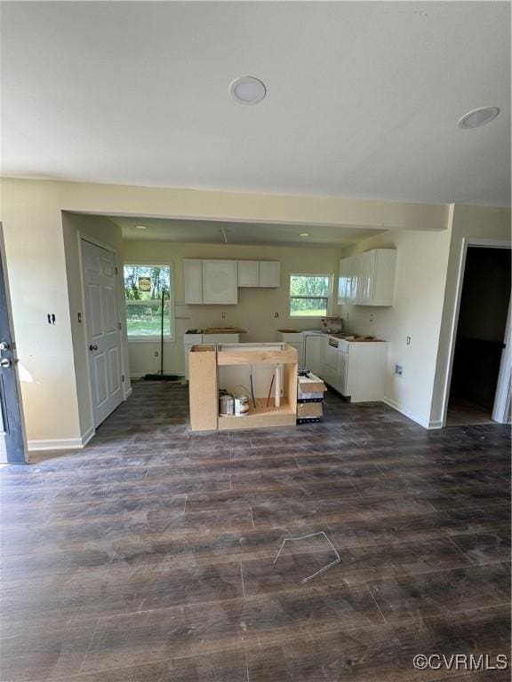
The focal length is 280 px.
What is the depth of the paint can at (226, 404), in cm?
321.1
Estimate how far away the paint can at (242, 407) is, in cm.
320.7
